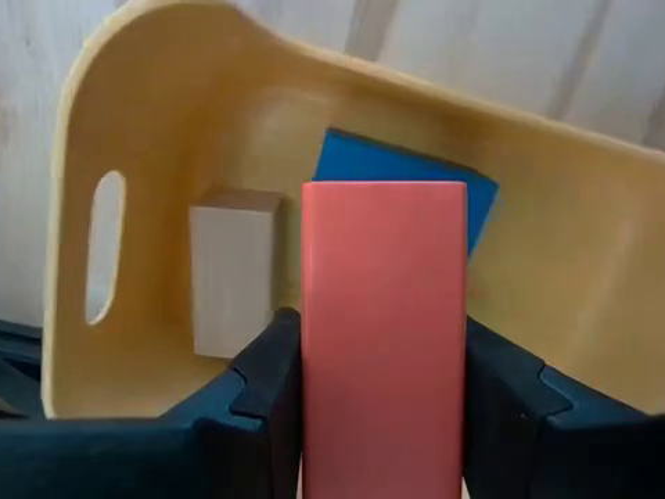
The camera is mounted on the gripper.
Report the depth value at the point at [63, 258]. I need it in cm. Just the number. 11.4
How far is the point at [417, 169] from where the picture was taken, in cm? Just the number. 14.9
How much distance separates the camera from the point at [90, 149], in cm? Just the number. 11.0
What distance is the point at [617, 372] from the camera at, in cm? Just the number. 17.9
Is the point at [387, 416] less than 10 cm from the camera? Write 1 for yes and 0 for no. 1
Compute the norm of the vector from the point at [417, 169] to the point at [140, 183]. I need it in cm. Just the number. 8.9
